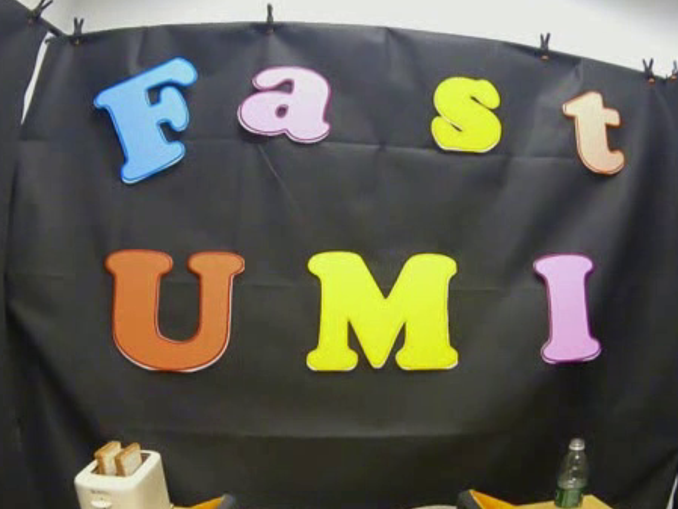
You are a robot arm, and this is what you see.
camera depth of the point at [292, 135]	1100 mm.
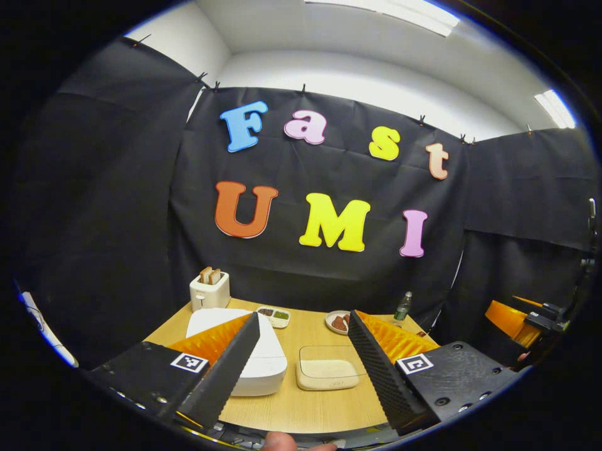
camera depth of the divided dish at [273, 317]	771 mm.
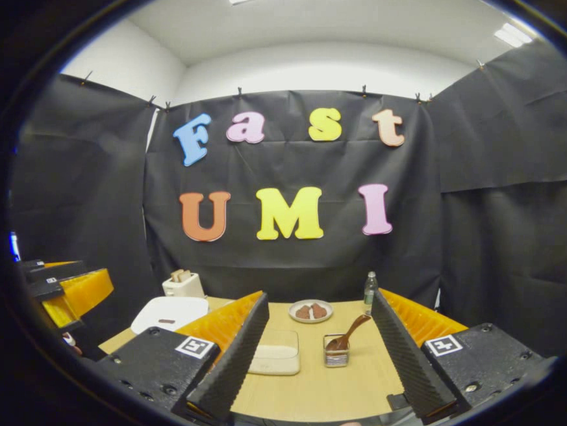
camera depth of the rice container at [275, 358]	500 mm.
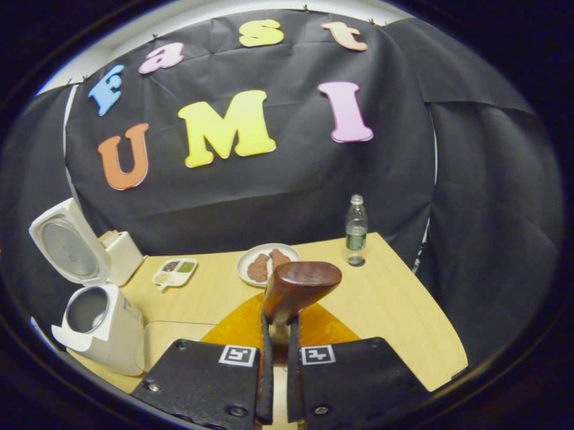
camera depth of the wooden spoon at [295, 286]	73 mm.
